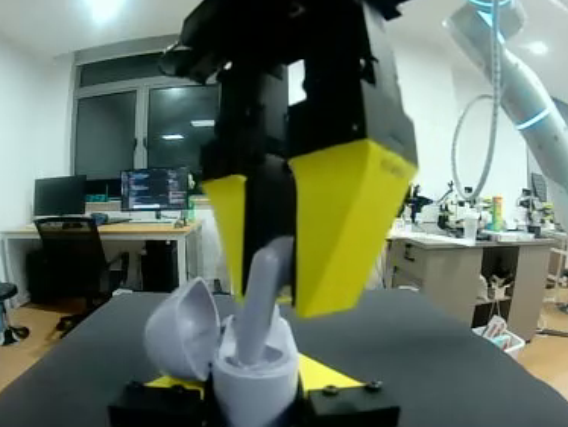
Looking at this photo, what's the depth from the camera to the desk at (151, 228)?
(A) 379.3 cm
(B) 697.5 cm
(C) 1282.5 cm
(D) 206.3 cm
D
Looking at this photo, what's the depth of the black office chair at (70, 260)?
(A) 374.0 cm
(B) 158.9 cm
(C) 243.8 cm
B
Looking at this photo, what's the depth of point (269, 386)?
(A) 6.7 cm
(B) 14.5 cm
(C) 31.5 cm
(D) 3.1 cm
A
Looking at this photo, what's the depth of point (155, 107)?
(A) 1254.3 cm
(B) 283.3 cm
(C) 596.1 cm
B
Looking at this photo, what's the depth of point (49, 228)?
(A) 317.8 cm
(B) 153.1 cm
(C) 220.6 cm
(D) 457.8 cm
B
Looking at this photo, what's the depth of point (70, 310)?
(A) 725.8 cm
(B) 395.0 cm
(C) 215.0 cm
C
